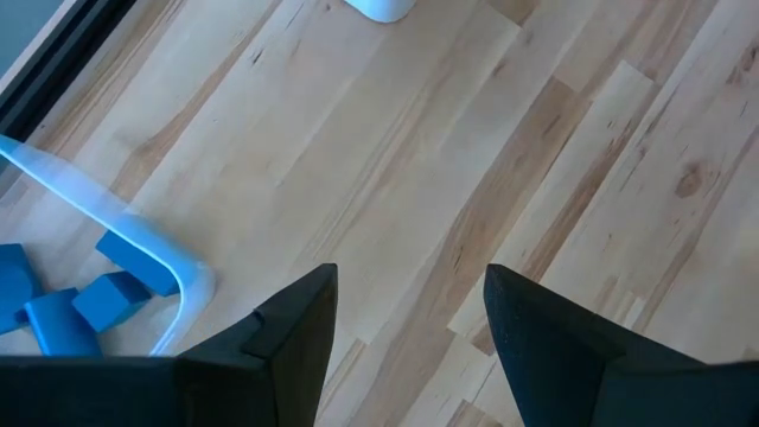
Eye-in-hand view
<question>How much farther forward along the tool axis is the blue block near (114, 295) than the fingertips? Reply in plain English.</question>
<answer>Counting only the direction the gripper points, the blue block near (114, 295) is ahead of the jaw tips by 135 mm.</answer>
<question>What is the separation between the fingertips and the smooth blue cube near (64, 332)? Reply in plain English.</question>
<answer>Right now, the smooth blue cube near (64, 332) is 289 mm from the gripper tips.</answer>
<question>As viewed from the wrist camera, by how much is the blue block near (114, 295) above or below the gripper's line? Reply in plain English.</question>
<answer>In end-effector coordinates, the vertical delta from the gripper's pointing axis to the blue block near (114, 295) is 88 mm down.</answer>
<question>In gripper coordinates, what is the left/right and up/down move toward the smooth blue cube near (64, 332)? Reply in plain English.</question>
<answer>In the end effector's frame, pointing the fingers straight at the smooth blue cube near (64, 332) calls for a shift of 234 mm left and 113 mm down.</answer>
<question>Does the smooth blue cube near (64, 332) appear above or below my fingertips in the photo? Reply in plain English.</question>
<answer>The smooth blue cube near (64, 332) appears below the fingertips in the photo.</answer>
